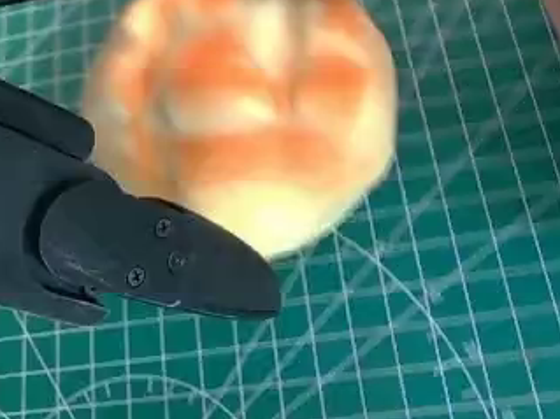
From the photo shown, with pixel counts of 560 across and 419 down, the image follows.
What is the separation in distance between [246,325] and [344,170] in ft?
0.182

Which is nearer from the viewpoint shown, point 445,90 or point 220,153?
point 220,153

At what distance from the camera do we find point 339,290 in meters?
0.186

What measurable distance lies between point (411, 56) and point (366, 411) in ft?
0.325

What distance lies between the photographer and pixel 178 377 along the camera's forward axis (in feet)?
0.605

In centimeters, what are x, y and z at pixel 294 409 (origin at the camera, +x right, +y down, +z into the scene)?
(0.3, 4.9, 17.9)

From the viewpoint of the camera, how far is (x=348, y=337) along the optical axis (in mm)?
182

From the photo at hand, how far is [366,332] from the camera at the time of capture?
0.182m

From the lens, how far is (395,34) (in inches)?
8.09

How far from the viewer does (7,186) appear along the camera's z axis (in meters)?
0.086

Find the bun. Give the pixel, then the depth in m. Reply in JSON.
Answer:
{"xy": [244, 116], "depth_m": 0.146}

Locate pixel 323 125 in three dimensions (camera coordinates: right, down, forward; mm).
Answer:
(9, -19, 152)

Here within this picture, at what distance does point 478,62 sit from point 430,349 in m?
0.082

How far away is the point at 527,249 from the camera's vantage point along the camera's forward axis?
184 mm

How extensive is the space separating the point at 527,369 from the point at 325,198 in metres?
0.067

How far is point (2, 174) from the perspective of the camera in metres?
0.085
